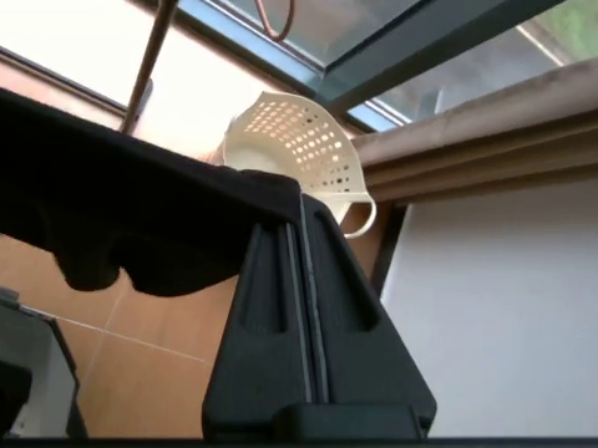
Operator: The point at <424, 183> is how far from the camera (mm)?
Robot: 1202 mm
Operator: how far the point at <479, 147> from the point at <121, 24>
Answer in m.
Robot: 1.049 m
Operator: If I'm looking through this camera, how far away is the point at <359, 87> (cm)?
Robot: 114.7 cm
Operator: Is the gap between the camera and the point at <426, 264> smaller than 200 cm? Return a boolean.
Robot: True
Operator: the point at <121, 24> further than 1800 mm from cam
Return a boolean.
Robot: False
